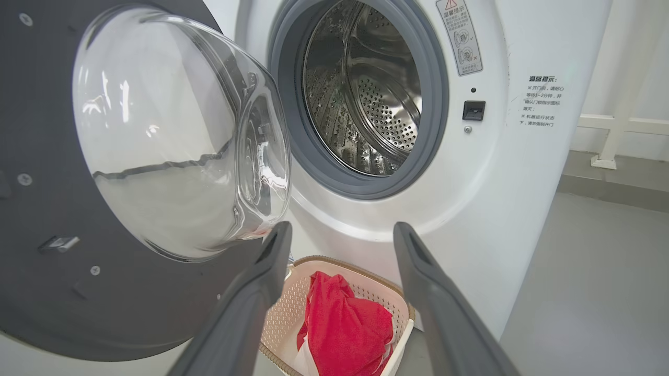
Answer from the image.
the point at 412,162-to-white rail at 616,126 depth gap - 47.4 centimetres
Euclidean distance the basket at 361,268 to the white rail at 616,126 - 108.2 centimetres
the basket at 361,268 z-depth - 56.8 centimetres
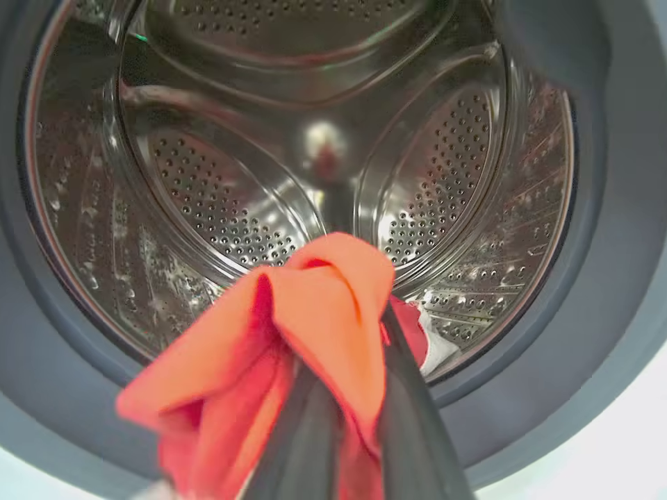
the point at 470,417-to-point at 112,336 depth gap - 5.7 centimetres
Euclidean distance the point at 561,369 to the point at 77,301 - 30.9 centimetres
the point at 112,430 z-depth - 20.2 centimetres
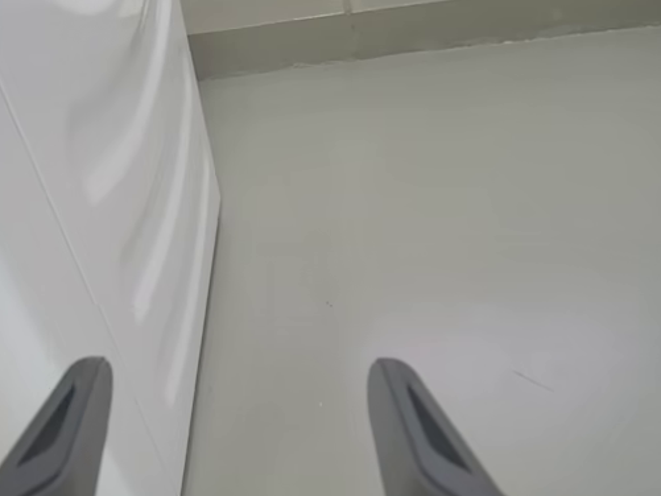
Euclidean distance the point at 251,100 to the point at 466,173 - 37.0 centimetres
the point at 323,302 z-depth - 68.6 centimetres
